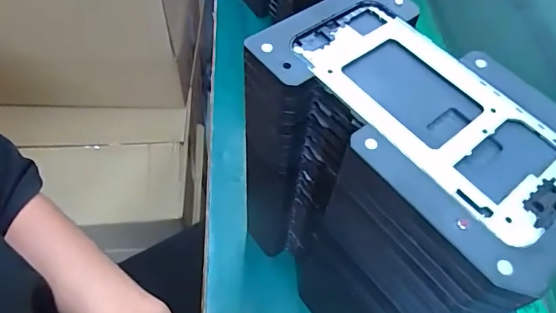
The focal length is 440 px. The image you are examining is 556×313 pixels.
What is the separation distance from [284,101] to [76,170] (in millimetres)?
739

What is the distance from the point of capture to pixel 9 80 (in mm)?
816

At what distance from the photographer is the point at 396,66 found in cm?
24.9

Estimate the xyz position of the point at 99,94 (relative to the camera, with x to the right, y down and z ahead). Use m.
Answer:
(-0.351, -0.123, 0.863)

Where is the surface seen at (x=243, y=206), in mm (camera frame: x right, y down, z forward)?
(-38, 55, 487)

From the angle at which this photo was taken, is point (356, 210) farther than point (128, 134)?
No

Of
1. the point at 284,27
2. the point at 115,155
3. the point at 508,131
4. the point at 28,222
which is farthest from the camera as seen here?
the point at 115,155

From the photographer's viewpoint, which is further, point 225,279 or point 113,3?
point 113,3

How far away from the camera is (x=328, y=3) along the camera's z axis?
0.877ft

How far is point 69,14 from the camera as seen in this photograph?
2.358 feet

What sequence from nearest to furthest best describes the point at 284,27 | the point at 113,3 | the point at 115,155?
the point at 284,27 < the point at 113,3 < the point at 115,155

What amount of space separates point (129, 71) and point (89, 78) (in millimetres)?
75

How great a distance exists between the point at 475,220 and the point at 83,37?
741 millimetres

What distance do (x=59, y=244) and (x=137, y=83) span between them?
0.51 meters

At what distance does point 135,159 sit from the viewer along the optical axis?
87.8 cm

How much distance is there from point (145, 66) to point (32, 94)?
23.1 cm

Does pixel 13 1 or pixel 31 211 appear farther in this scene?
pixel 13 1

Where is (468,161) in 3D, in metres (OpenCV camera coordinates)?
(0.095, 0.002, 0.215)

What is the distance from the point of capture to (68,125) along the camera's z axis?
34.07 inches

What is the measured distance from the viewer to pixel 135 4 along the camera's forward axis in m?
0.69

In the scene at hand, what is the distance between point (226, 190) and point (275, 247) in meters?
0.09

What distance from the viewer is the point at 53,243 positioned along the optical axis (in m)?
0.39

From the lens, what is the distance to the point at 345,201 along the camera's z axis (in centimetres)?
24.5
